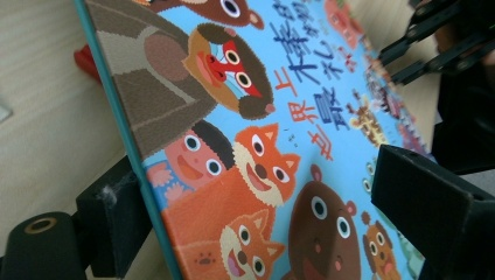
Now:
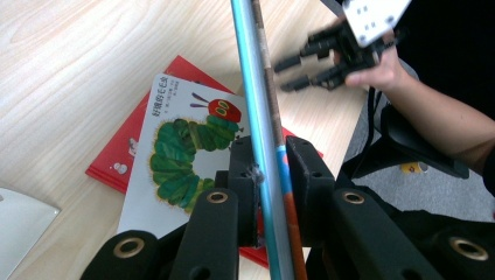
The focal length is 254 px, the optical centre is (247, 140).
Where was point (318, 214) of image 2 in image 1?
on the gripper
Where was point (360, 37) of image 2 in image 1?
out of view
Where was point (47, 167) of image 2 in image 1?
[0, 35]
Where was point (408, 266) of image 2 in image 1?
on the gripper
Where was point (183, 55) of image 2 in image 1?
out of view
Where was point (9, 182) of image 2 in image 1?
out of view
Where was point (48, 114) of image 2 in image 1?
out of view
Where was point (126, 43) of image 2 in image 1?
out of view
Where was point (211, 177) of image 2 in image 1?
hidden
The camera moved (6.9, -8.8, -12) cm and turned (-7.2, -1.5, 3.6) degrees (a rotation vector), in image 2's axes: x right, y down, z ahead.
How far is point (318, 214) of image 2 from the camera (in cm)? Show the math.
Same point in image 1: it moves with the camera, so can't triangulate
Depth by eye ≈ 7.8 cm
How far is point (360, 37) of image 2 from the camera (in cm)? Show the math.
Same point in image 1: out of view, so can't triangulate
Depth by eye ≈ 28.1 cm
